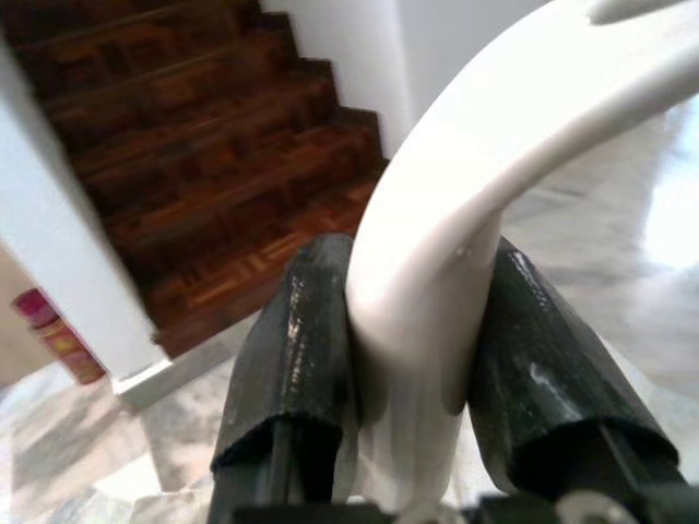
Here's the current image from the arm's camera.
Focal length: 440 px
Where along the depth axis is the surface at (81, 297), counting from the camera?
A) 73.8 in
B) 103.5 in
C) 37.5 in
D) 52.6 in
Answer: C
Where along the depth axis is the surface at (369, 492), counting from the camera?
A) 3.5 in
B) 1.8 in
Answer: A
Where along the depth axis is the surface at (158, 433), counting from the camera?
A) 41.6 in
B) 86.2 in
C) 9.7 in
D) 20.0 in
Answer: A
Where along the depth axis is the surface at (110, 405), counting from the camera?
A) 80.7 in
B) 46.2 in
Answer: B
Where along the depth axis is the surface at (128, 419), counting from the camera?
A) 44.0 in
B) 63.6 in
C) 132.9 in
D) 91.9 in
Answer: A
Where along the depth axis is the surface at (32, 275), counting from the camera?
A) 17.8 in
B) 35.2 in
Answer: B
